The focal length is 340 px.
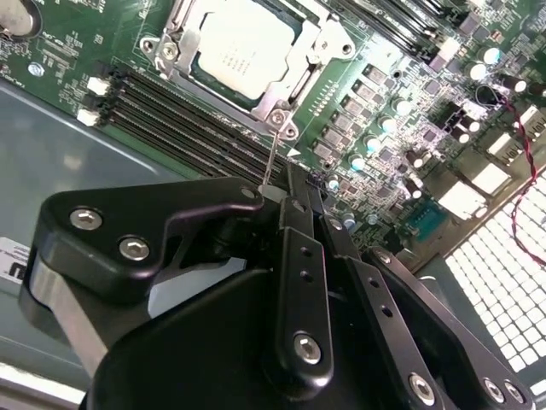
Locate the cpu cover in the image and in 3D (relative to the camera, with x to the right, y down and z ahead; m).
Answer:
[320, 43], at (0.026, -0.085, 0.177)

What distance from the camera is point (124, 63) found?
191 mm

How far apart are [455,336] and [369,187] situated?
143 millimetres

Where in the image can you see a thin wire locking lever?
(273, 150)

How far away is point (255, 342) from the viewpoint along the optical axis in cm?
6.8

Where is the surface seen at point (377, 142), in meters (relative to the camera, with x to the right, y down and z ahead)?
(0.063, -0.036, 0.200)

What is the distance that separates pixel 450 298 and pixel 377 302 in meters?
0.129

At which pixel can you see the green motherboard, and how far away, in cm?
(77, 51), 18.9 cm

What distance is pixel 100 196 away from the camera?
0.079 meters

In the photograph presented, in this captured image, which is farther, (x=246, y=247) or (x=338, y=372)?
(x=246, y=247)

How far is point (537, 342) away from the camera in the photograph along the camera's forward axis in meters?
0.141

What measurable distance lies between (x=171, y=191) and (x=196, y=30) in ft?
0.396

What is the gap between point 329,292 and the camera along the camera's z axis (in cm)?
9.5

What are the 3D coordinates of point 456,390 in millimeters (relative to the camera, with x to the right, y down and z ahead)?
(44, 45, 80)

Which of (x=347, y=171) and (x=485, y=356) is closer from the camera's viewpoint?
(x=485, y=356)

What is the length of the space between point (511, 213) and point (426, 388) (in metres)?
0.149

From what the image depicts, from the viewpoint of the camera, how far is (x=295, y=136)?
0.208 m

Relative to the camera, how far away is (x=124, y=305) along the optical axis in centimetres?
6.9

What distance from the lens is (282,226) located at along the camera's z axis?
103 mm
